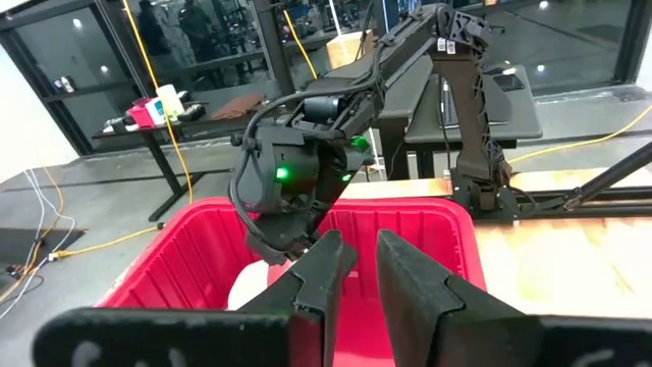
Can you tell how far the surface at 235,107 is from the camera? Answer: 212.7 cm
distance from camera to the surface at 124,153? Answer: 429.8 cm
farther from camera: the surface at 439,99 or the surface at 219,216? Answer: the surface at 439,99
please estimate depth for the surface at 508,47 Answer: 320.8 cm
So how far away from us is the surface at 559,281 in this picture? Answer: 54.7 cm
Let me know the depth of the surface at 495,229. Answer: 67.5 cm
